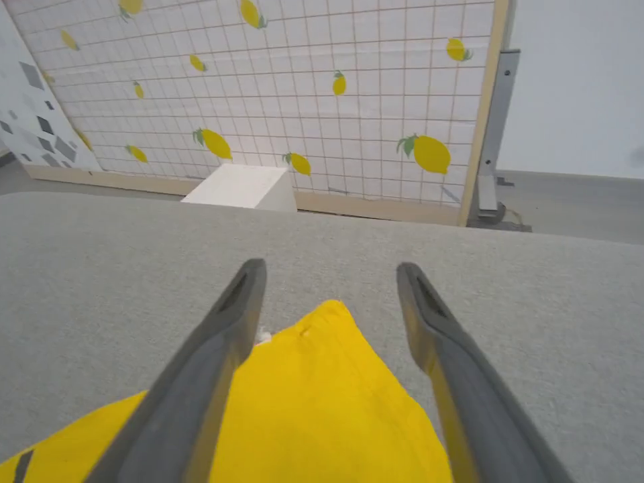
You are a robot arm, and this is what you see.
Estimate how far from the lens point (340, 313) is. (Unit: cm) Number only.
24
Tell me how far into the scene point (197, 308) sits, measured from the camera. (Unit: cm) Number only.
26
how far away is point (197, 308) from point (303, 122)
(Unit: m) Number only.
0.64
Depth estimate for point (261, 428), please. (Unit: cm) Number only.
19
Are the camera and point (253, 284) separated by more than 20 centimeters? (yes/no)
no
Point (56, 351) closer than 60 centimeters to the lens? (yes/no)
yes
